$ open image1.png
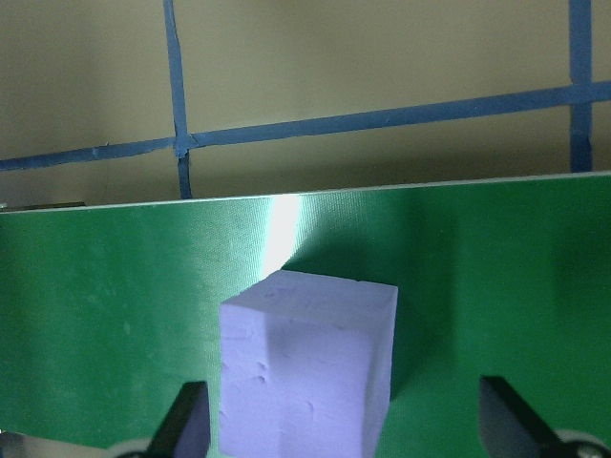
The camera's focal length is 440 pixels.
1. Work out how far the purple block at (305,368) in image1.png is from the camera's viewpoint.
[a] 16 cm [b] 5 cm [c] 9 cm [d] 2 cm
a
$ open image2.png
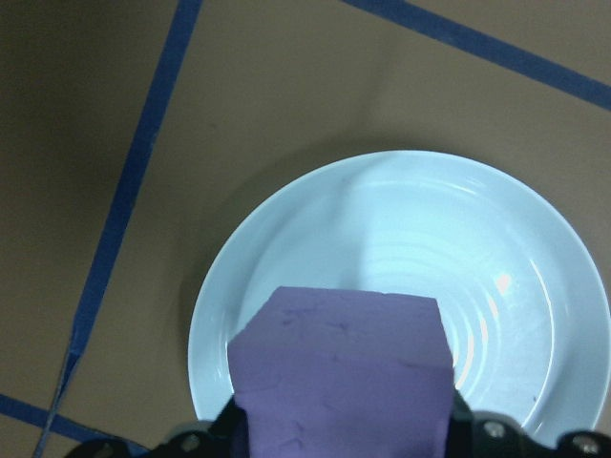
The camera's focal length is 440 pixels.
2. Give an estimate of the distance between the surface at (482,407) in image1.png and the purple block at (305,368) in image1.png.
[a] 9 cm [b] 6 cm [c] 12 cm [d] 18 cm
b
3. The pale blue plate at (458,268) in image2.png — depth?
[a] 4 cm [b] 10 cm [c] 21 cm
c
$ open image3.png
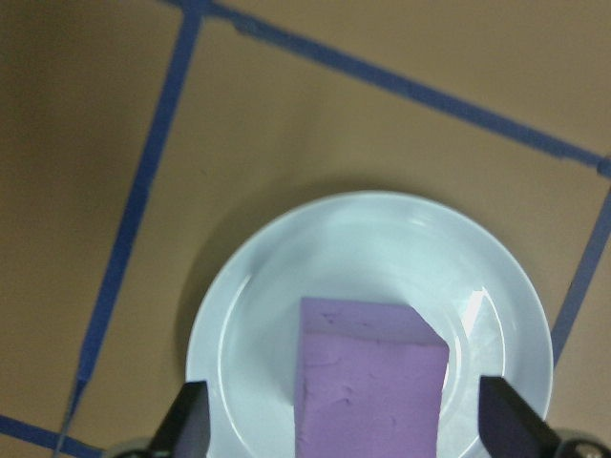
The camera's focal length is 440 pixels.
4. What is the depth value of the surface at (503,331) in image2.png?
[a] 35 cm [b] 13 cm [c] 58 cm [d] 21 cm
d
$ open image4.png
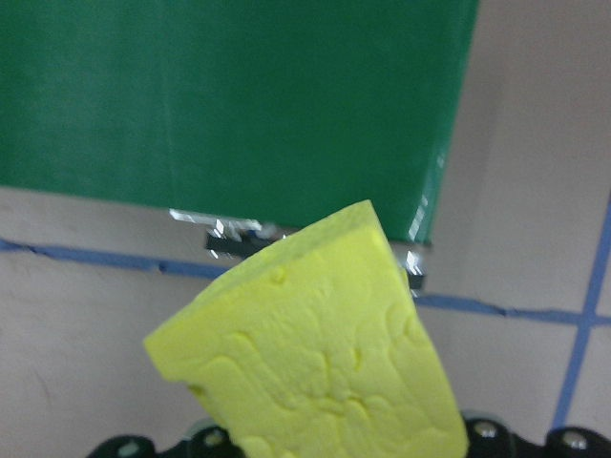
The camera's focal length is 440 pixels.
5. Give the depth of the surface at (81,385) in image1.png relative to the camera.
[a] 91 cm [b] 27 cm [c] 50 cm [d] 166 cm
b
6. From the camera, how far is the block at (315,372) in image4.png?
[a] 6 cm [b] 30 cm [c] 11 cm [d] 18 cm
c
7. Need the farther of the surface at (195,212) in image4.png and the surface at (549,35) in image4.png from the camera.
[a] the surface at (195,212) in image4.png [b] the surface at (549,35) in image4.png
b
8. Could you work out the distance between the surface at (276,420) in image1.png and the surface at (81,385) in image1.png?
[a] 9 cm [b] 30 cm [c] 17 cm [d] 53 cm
c
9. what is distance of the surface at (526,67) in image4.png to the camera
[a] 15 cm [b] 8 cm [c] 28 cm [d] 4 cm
c
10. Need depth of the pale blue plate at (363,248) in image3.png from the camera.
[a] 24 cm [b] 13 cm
a
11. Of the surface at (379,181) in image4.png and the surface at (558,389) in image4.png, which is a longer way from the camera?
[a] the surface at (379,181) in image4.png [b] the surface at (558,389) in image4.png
b
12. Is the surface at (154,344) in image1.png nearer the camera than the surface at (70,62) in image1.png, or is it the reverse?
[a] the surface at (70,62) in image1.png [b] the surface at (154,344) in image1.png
b
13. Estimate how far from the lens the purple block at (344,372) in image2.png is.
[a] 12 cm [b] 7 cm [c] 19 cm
a
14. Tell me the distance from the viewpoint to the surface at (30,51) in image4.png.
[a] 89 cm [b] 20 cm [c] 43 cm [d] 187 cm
b
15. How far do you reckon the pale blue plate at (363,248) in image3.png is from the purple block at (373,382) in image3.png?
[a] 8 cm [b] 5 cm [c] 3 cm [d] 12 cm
a
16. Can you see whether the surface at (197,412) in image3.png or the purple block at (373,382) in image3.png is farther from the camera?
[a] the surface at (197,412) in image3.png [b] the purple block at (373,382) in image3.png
b
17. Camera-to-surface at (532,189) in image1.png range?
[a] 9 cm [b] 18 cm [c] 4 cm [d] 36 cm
b
